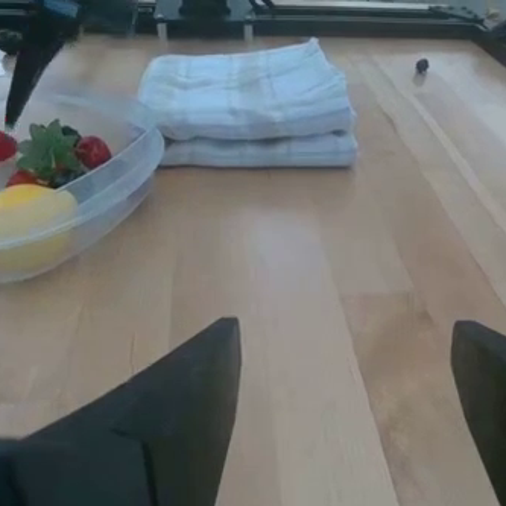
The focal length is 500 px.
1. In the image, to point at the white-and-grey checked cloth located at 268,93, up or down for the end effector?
Up from the camera's view.
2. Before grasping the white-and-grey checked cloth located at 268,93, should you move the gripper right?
No
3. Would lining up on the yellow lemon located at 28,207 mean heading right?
No
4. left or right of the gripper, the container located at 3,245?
Hmm, left.
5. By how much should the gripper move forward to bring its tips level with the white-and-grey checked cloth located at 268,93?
Something like 310mm.
